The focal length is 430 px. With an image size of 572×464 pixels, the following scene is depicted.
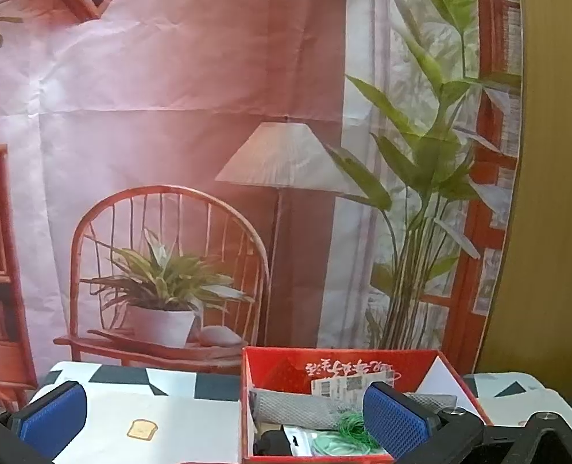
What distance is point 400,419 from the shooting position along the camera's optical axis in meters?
0.11

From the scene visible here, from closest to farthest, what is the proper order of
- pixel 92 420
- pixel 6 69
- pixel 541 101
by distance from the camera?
pixel 92 420 < pixel 6 69 < pixel 541 101

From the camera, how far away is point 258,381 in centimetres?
58.9

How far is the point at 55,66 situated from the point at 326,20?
505 mm

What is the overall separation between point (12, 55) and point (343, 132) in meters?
0.66

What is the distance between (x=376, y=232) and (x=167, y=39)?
1.723 ft

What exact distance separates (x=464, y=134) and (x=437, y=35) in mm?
197

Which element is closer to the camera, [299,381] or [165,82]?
[299,381]

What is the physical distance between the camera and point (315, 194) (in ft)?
2.59

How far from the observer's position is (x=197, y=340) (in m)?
0.84

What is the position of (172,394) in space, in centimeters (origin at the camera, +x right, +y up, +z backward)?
(-18.4, -26.6, -65.4)

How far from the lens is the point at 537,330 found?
0.82 meters

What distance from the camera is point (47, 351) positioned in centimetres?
82.6

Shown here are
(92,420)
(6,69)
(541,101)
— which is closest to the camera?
(92,420)

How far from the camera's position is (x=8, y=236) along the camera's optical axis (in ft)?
2.48

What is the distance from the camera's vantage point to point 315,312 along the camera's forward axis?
0.86 metres

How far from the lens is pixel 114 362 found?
0.85 m

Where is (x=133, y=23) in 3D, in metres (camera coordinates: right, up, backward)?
(-0.261, 0.391, -0.686)

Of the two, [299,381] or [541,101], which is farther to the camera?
[541,101]

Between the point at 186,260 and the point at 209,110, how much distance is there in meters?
0.28

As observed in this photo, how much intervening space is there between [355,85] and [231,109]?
22.7 centimetres

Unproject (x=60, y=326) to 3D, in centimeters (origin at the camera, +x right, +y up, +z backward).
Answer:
(-48.1, -19.6, -81.8)

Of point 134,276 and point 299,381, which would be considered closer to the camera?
point 299,381
